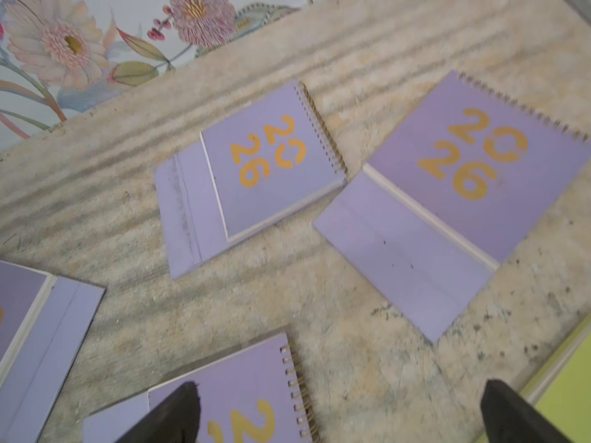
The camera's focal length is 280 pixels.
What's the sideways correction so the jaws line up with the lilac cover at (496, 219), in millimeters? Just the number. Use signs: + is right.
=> 133
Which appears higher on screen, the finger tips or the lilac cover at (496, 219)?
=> the lilac cover at (496, 219)
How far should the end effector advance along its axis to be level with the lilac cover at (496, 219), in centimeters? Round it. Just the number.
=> 16
